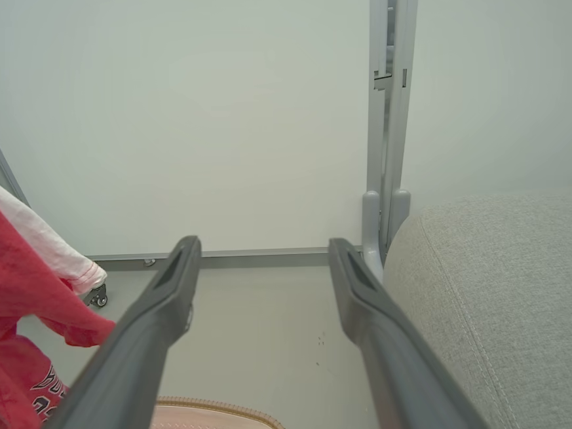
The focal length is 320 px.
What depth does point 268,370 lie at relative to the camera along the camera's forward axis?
66.0 cm

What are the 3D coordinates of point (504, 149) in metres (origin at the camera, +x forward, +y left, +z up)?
(0.734, -0.467, 0.139)

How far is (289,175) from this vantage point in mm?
792

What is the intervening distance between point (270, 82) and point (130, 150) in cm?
38.7

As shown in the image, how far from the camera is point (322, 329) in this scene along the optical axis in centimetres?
74.2

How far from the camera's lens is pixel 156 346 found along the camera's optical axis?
2.87 inches

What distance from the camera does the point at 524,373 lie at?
0.888 feet

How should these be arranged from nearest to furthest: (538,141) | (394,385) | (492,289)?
1. (394,385)
2. (492,289)
3. (538,141)

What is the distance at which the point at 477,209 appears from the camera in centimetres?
46.8

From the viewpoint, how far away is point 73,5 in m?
0.622

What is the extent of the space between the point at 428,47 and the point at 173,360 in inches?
32.95

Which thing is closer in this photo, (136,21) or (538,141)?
(136,21)

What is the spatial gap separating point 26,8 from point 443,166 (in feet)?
3.215

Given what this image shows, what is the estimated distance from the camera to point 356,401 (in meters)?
0.594

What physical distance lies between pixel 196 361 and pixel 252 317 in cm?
16.6

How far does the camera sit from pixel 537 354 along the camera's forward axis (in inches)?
10.93

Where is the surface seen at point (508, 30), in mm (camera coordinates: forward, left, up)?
(626, -409, 341)

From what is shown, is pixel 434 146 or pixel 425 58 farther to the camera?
pixel 434 146

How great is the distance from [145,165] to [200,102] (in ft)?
0.736

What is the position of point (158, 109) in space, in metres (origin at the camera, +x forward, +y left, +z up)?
(0.726, 0.296, 0.245)

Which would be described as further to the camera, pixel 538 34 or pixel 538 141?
pixel 538 141

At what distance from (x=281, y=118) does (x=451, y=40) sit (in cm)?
35.3

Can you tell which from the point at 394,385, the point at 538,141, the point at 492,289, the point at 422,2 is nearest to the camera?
the point at 394,385
